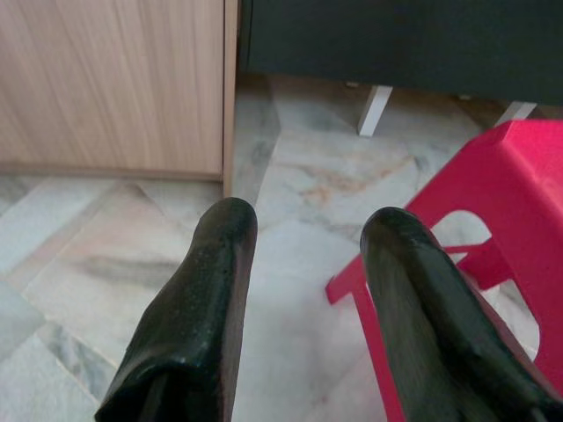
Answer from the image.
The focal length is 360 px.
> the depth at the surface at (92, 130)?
Approximately 606 millimetres.
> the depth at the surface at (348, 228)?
Approximately 790 millimetres.
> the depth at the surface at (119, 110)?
Approximately 576 millimetres.
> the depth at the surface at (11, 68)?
Approximately 506 millimetres.
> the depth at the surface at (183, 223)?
Approximately 733 millimetres.
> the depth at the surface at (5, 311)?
Approximately 583 millimetres.
